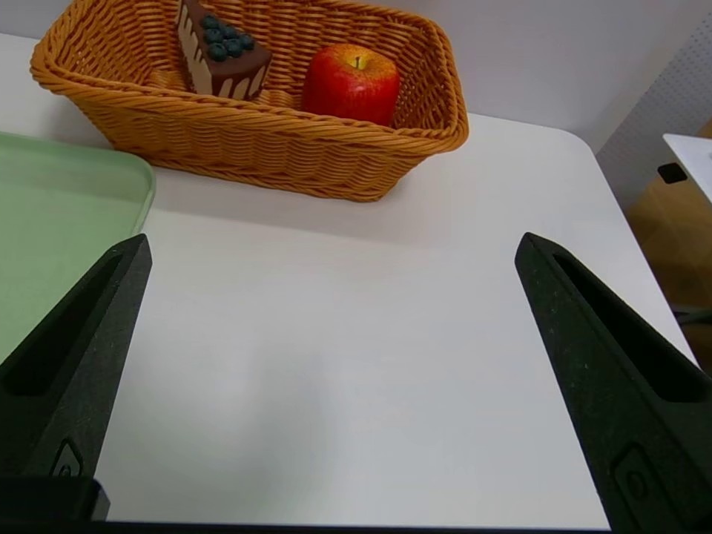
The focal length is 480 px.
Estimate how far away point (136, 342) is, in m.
0.288
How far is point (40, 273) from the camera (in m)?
0.307
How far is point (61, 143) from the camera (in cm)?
37.3
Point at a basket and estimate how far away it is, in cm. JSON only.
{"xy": [106, 61], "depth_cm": 38.7}
